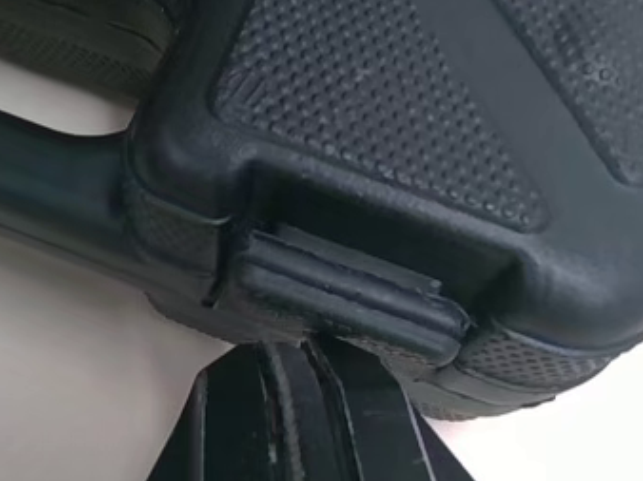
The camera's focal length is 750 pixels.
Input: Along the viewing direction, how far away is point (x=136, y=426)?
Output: 115 millimetres.
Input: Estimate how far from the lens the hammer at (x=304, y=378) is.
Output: Can't see any hammer.
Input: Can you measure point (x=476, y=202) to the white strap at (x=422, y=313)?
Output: No white strap in this image.
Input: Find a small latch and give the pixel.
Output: (x=356, y=289)
